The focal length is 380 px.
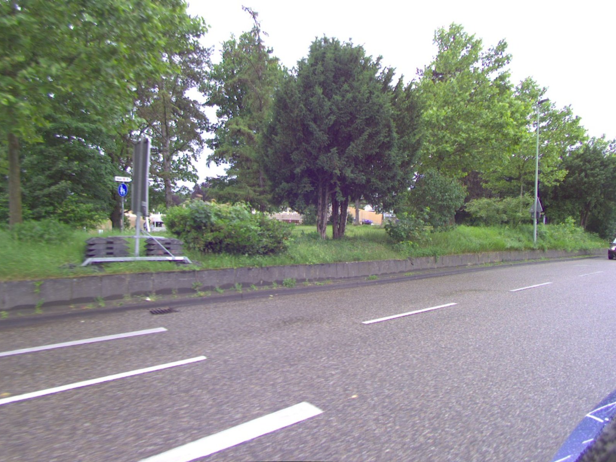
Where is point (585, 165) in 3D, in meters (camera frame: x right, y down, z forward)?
(23.26, -5.31, 33.01)

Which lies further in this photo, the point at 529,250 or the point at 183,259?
the point at 529,250

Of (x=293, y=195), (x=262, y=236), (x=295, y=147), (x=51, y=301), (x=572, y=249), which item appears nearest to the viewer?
(x=51, y=301)

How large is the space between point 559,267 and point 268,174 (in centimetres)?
1332

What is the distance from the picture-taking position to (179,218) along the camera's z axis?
1055 centimetres

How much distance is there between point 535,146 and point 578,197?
977cm

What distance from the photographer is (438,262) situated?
15.2 metres

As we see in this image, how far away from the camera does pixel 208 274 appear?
29.0 feet

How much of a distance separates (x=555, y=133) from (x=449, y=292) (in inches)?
897

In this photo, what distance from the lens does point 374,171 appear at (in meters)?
13.2

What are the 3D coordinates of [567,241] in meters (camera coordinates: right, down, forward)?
(16.35, 0.66, 24.86)

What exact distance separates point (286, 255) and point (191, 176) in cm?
3495

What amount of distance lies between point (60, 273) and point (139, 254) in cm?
170

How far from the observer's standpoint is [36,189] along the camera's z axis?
2077 cm

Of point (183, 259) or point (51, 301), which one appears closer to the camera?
point (51, 301)

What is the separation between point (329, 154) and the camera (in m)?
12.1

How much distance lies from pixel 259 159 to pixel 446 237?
9277 millimetres

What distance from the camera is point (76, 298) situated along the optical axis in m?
7.03

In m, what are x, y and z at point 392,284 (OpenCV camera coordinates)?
(2.52, 1.55, 11.60)

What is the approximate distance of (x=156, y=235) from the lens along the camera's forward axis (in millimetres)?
9862

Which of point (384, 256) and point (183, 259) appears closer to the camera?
point (183, 259)

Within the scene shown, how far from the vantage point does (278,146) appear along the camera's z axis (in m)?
14.1

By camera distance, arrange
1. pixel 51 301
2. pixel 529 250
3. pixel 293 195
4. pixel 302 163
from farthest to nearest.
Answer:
pixel 529 250 > pixel 293 195 > pixel 302 163 > pixel 51 301
